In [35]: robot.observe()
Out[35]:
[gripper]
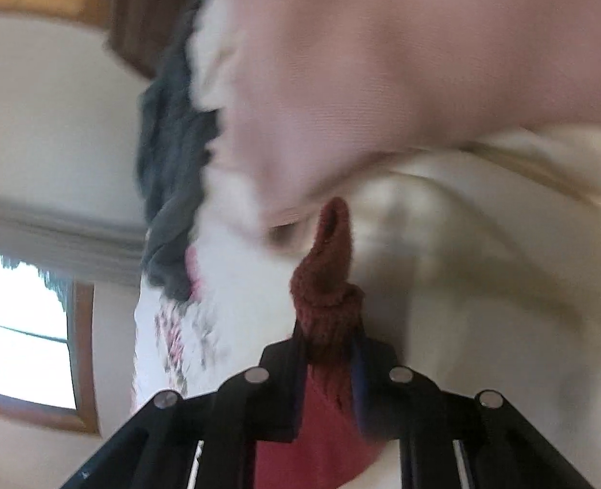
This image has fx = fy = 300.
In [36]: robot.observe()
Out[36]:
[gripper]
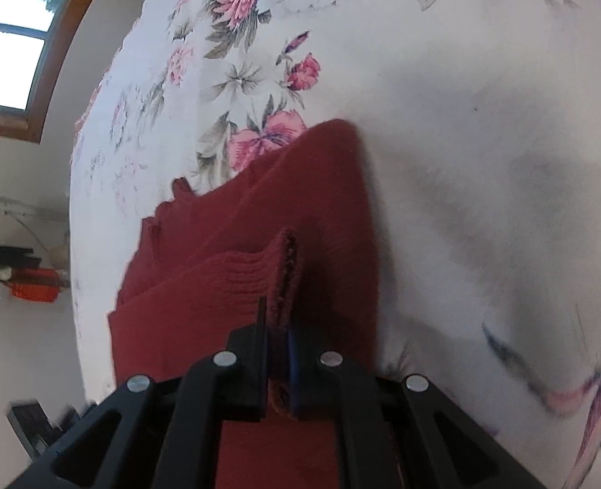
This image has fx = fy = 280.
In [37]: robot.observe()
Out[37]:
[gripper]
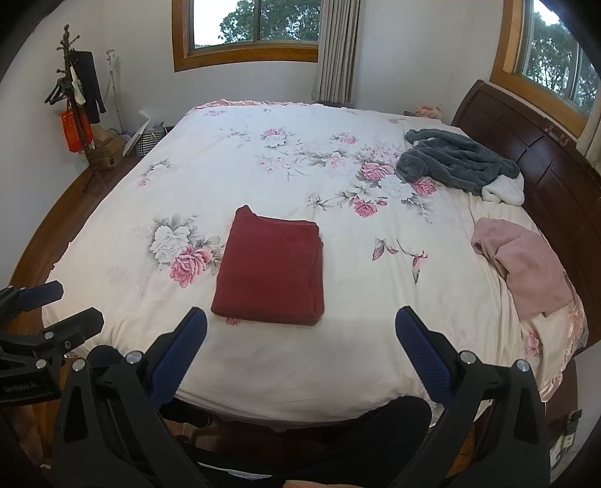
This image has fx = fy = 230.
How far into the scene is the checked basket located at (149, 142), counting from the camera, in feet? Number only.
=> 5.9
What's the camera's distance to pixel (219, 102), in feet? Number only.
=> 4.4
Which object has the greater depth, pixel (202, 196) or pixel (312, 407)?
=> pixel (202, 196)
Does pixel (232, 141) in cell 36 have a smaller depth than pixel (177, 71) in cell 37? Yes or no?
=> Yes
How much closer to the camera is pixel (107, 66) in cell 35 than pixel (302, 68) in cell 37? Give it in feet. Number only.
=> 1.0
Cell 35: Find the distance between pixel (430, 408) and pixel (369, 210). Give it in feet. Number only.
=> 0.4
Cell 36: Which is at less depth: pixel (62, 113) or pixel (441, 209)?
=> pixel (441, 209)
